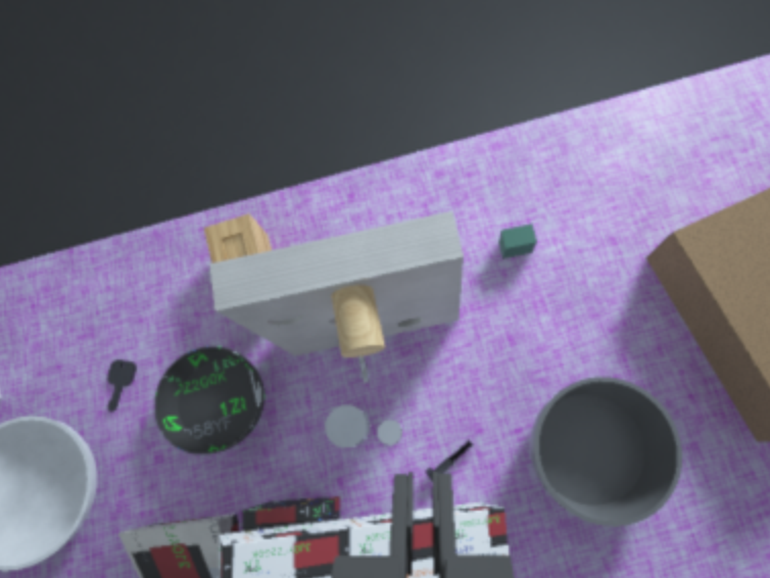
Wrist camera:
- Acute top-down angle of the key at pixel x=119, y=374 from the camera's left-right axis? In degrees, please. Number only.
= 80
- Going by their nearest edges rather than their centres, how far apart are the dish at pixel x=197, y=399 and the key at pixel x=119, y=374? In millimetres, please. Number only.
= 43
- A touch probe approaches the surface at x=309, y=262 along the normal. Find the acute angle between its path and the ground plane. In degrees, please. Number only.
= 90
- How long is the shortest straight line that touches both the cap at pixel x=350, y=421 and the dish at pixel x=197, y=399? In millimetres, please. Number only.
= 53
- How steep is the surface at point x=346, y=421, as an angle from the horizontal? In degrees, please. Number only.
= 0
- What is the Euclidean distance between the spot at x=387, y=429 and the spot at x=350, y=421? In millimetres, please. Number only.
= 32
